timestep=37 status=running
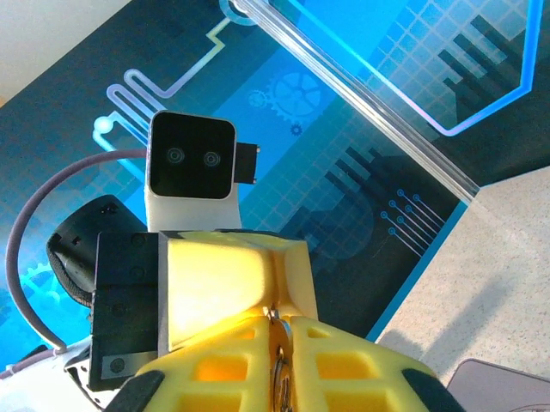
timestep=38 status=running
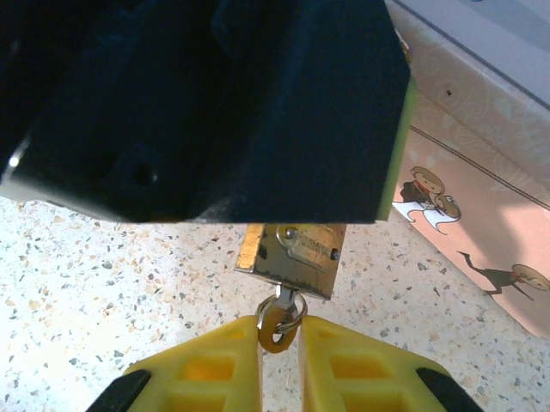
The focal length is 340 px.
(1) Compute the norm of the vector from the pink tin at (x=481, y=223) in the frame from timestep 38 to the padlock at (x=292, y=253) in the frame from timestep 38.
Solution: 0.078 meters.
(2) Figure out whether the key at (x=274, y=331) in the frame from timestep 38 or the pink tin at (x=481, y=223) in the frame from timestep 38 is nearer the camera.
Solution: The key.
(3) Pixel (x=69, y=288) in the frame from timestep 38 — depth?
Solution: 0.145 meters.
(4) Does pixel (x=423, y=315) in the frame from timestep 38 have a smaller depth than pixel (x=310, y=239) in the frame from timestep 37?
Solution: Yes.
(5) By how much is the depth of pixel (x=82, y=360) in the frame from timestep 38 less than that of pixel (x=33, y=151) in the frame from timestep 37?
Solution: 0.605 meters.
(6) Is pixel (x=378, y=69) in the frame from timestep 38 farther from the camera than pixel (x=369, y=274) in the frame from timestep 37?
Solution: No.
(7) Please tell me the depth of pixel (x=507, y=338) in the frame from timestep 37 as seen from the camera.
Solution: 0.429 meters.
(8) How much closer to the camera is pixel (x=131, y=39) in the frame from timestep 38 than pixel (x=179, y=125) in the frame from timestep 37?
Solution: 0.127 meters.
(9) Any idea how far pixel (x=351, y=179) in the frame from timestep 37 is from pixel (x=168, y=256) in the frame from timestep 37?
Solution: 0.758 meters.
